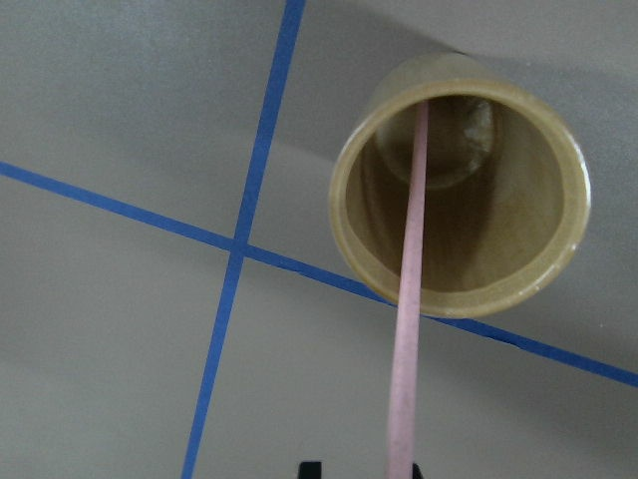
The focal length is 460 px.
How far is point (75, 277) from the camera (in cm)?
34.5
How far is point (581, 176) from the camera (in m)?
0.136
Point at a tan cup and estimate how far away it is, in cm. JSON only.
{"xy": [460, 190], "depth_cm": 24.9}
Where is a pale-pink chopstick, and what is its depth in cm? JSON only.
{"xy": [407, 298], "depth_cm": 14.5}
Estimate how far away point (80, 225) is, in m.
0.324
